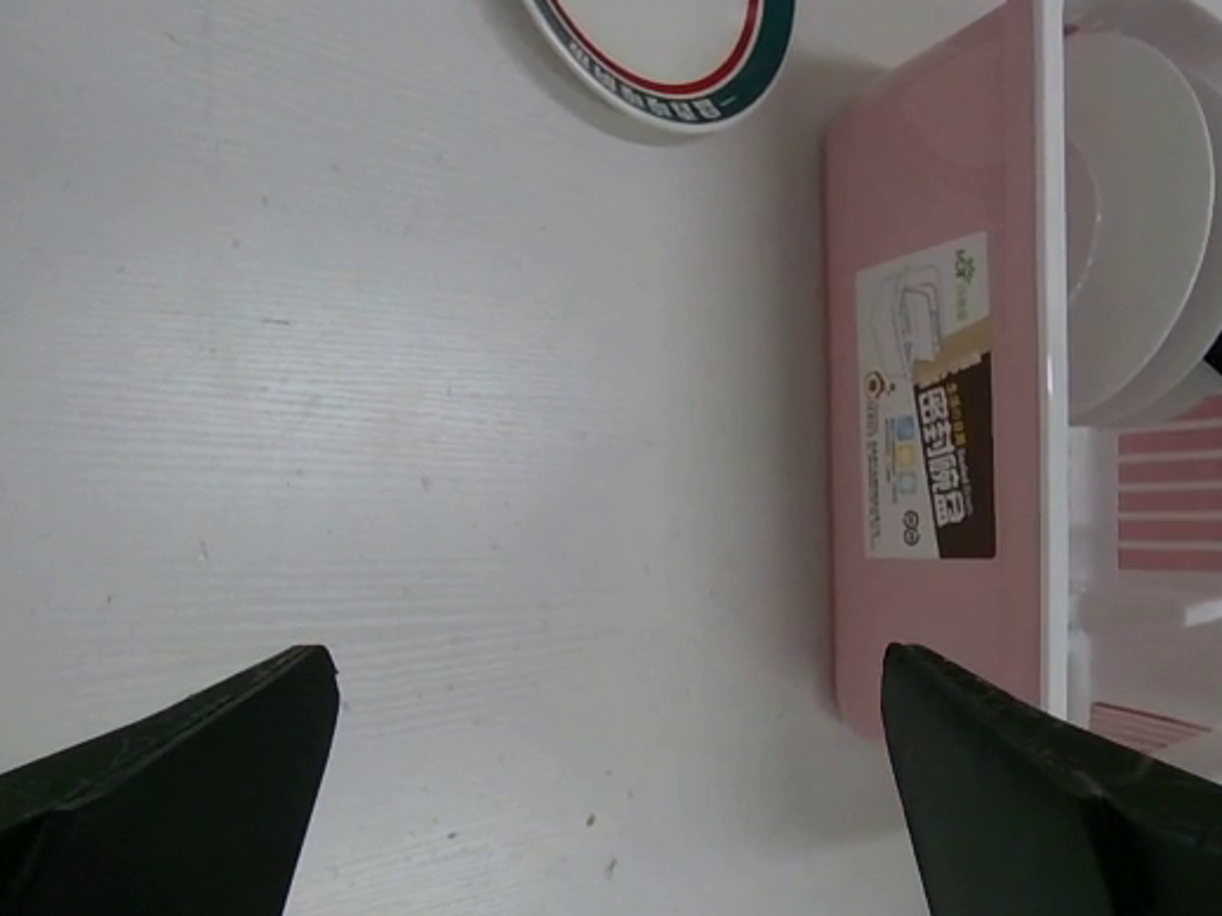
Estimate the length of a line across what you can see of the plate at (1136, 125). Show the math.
Physical span: about 13.7 cm
Opposite edges: (1140, 43), (1140, 368)
Apparent span = 368 - 43 = 325 px
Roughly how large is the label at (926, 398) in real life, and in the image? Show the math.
Physical span: about 14.7 cm
Opposite edges: (922, 252), (932, 558)
Apparent span = sqrt((932 - 922)^2 + (558 - 252)^2) = 306 px
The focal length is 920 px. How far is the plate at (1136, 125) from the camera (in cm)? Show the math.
Distance = focal length * physical span / apparent span = 920 * 13.7 / 325 = 38.8 cm
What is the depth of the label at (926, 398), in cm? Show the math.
Distance = focal length * physical span / apparent span = 920 * 14.7 / 306 = 44.2 cm
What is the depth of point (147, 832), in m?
0.095
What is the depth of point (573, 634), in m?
0.417
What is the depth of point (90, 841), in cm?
8.5
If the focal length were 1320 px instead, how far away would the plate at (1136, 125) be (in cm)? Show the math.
Distance = focal length * physical span / apparent span = 1320 * 13.7 / 325 = 55.6 cm
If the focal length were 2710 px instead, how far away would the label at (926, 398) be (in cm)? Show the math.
Distance = focal length * physical span / apparent span = 2710 * 14.7 / 306 = 130.2 cm
